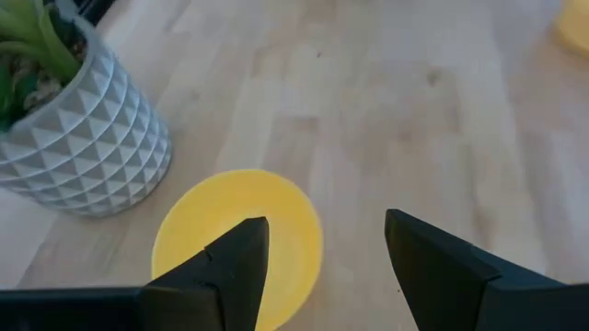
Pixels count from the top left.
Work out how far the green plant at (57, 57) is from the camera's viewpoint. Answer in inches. about 7.4 inches
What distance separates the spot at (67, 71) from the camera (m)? about 0.193 metres
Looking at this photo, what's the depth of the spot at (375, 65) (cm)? about 33.6 centimetres
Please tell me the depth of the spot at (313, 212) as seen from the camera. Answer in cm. about 21.6 centimetres
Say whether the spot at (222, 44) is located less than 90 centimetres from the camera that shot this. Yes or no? yes
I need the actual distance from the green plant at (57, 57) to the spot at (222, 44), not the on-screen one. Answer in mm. about 221 millimetres
